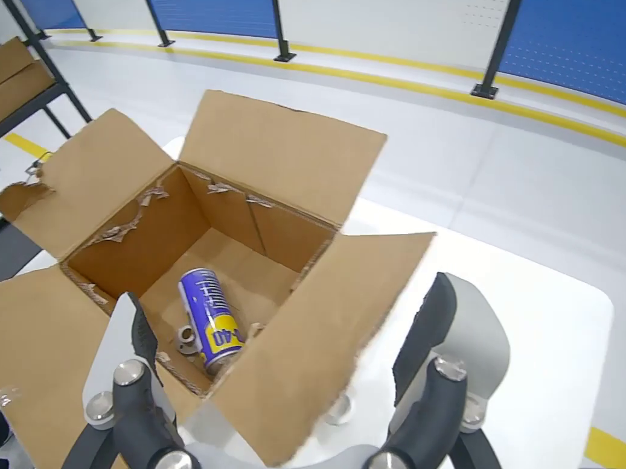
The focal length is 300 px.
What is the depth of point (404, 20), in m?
1.750
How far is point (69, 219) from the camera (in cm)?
40.4
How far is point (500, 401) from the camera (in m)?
0.372
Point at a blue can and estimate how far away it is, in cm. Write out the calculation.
Pixel: (214, 325)
Endpoints: (192, 326), (230, 311)
Apparent size = √((230 - 192)² + (326 - 311)²) = 41 px
Real size ≈ 5.7 cm
Depth = focal length × real size / apparent size = 300 × 5.7 / 41 = 41.7 cm
